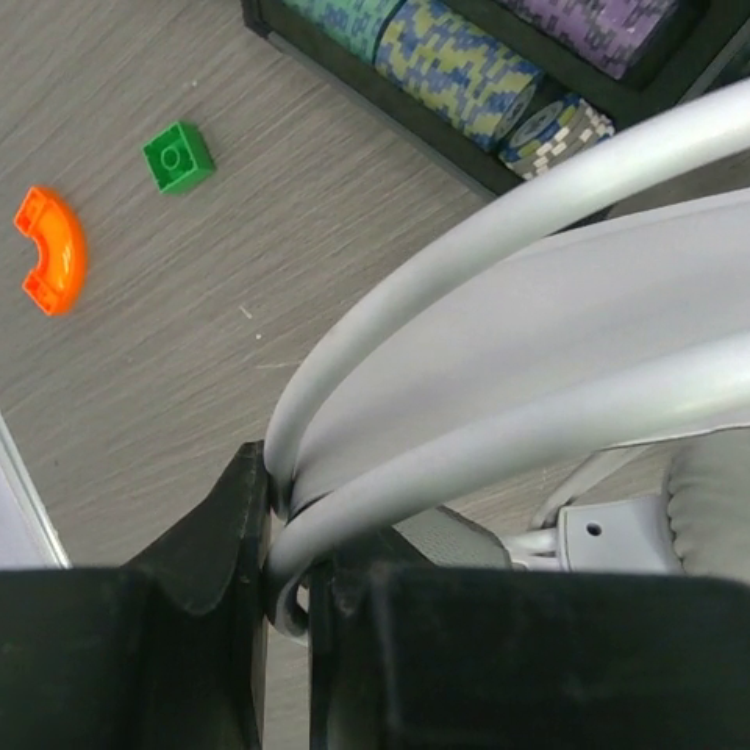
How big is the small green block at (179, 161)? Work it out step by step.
Physical size ≈ 3.7 cm
Edges: (164, 131), (192, 186)
Apparent size = √((192 − 164)² + (186 − 131)²) = 62 px
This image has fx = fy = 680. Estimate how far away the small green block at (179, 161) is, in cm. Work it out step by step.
Depth = focal length × physical size / apparent size = 680 × 3.7 / 62 = 40.6 cm
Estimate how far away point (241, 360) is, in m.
0.436
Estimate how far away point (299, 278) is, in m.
0.409
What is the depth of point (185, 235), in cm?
43.9
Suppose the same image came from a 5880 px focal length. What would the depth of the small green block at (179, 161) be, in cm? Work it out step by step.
Depth = focal length × physical size / apparent size = 5880 × 3.7 / 62 = 350.9 cm
